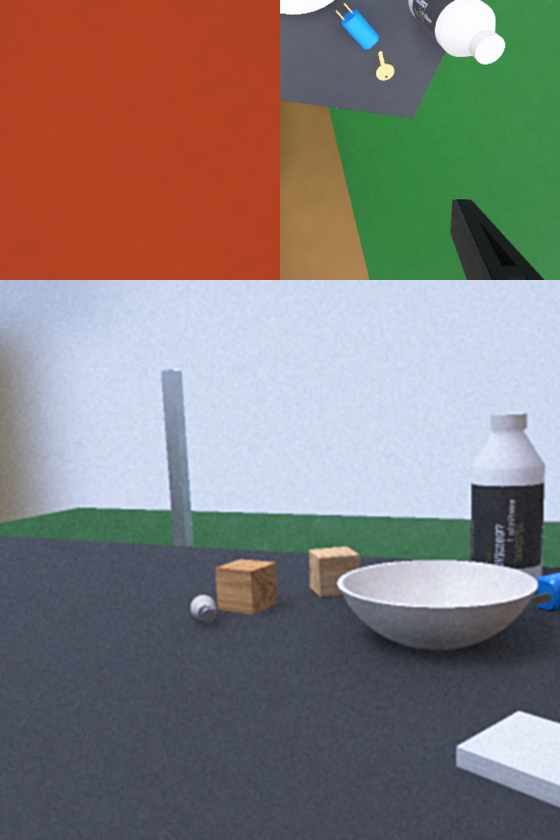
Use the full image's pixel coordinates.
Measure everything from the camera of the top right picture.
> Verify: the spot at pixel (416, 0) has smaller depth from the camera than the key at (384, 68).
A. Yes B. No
A
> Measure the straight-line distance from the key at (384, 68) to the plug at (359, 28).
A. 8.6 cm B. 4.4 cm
A
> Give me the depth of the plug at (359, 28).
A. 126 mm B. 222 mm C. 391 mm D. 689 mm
C
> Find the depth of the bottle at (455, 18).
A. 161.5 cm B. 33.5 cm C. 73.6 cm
B
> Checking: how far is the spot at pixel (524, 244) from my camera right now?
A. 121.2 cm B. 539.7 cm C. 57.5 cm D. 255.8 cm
D
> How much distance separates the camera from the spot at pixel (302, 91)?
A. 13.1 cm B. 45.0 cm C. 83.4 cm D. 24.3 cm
B
